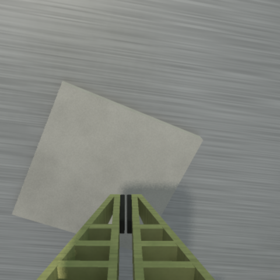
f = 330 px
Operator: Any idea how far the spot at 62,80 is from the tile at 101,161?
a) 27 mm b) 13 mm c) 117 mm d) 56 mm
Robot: d
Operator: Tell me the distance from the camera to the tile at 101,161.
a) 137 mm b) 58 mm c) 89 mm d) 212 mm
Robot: d
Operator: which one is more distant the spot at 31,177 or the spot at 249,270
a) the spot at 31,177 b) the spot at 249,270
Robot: b
